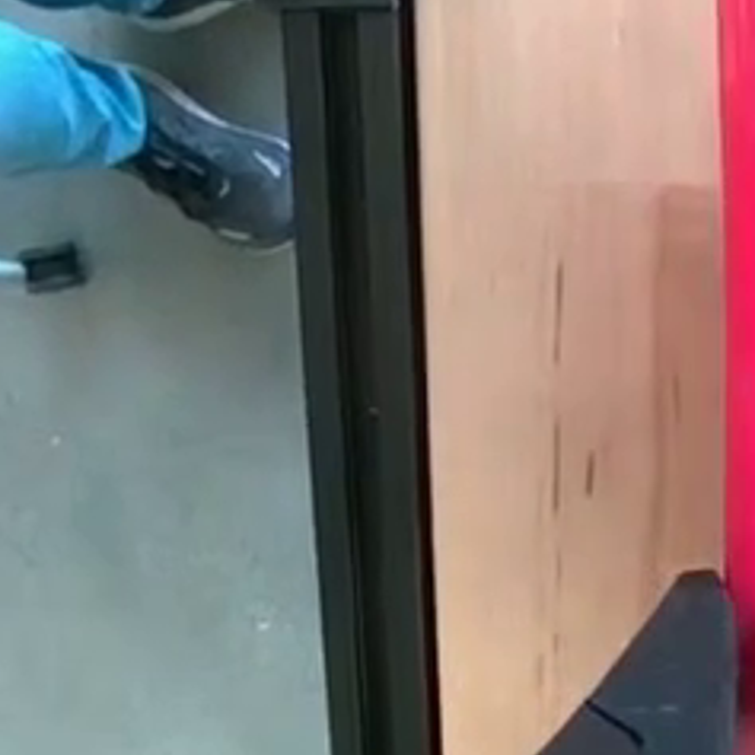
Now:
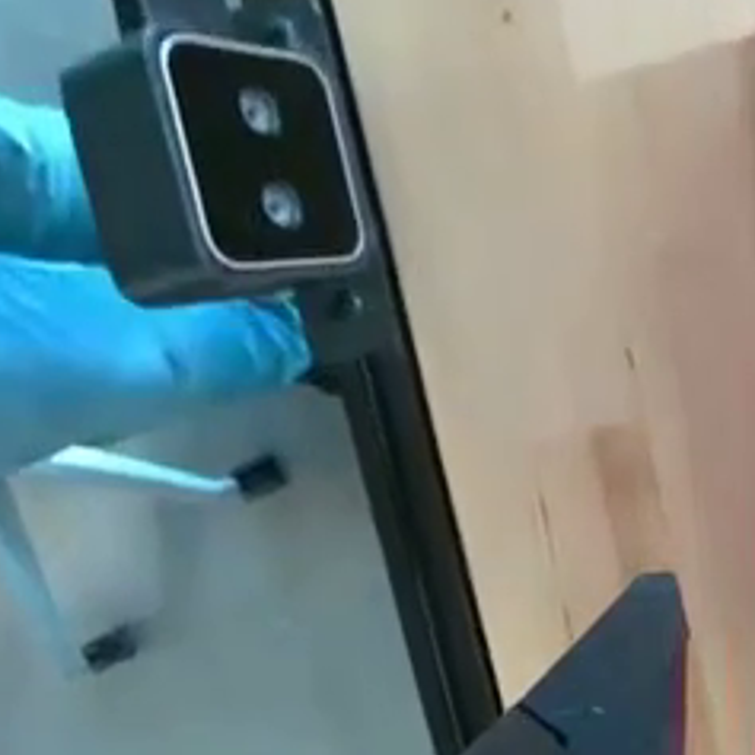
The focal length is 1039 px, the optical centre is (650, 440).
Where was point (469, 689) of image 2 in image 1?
[383, 528]
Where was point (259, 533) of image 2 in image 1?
[42, 333]
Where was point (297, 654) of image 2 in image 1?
[65, 477]
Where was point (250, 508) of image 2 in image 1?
[34, 302]
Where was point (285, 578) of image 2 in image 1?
[64, 390]
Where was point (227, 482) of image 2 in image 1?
[12, 267]
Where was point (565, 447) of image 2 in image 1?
[606, 209]
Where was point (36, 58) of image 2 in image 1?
out of view
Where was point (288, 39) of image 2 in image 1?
out of view
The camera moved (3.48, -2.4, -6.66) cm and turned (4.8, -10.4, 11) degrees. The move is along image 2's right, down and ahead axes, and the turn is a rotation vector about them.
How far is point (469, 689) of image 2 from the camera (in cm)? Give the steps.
In image 1: (383, 528)
Lens distortion: small
With the camera's turn undone = (383, 528) rotated by (-4.8, 10.4, -11) degrees = (603, 643)
Disparity in x = 603 − 469 = 134 px
Pixels from centre = 603 − 650 = -47 px
Depth = (focal length × move right − pixels from centre × move ahead) ÷ disparity = (1039 × 3.48 − (-47) × (-6.66)) ÷ 134 = (3615.72 − 313.02) ÷ 134 = 3302.7 ÷ 134 = 24.6 cm
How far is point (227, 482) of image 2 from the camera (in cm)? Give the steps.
In image 1: (12, 267)
Lens distortion: too large to triangulate
Estimated depth ≈ 120.8 cm
